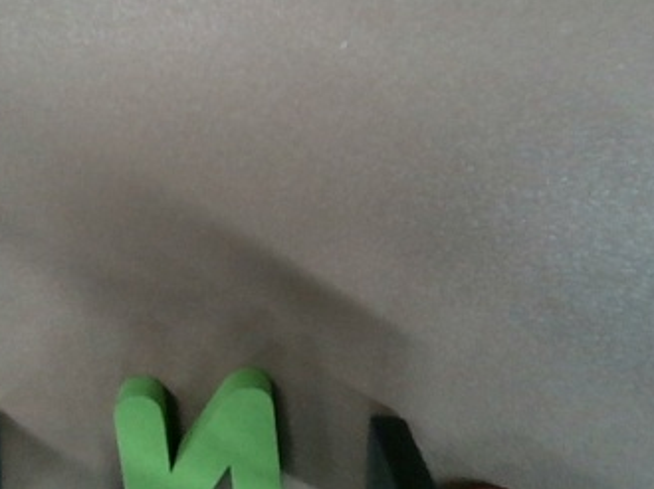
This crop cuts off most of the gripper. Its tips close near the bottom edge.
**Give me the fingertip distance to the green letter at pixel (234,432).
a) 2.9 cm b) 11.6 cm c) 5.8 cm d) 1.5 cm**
a)

